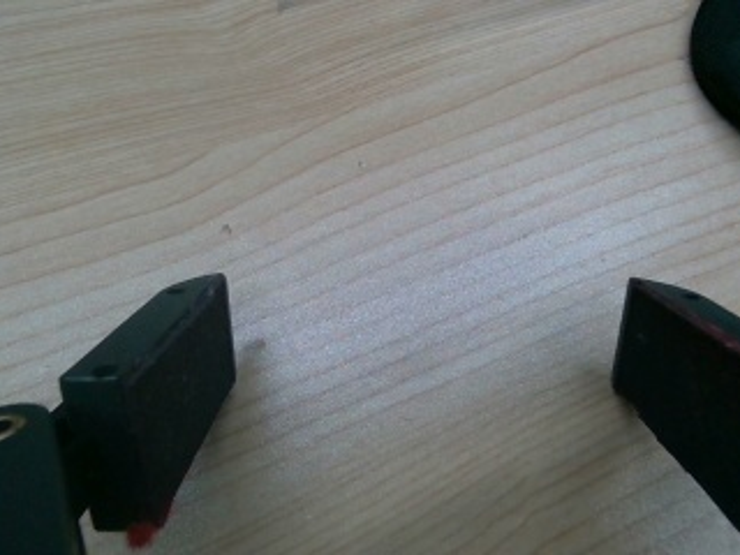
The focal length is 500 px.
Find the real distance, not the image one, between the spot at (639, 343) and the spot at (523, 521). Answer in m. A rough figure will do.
0.05 m
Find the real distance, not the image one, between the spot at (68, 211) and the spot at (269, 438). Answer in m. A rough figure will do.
0.08 m
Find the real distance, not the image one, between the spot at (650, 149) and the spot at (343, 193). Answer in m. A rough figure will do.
0.10 m
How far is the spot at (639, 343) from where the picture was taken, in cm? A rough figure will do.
9 cm
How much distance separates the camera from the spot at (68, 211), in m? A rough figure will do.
0.14 m
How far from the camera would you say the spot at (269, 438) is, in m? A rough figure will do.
0.12 m
